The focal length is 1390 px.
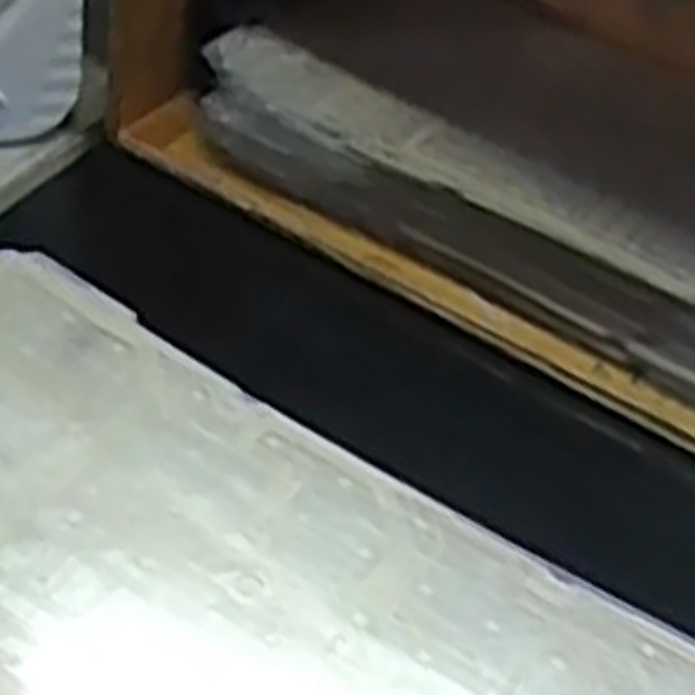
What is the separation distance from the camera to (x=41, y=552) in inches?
13.84

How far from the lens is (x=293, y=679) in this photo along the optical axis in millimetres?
337

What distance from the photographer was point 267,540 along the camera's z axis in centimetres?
36.7

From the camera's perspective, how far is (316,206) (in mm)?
574

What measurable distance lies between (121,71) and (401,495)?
281mm

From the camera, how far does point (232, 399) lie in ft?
1.333

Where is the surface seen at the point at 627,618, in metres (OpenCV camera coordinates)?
(0.073, 0.071, 0.372)

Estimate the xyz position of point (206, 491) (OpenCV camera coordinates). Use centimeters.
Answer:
(-3.9, 3.9, 37.8)

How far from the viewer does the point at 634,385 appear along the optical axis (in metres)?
0.530

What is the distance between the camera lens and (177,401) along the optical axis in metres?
0.398

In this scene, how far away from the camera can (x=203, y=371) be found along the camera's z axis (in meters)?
0.412

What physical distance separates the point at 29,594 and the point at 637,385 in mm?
268

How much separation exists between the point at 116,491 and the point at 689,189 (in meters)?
0.349

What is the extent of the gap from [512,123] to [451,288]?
166mm

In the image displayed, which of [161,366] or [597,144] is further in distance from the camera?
[597,144]

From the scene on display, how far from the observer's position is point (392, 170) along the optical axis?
54.3cm

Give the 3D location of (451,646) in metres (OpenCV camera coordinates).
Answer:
(0.026, 0.075, 0.352)

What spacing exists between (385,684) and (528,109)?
405mm

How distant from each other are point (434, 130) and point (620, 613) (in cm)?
23.8
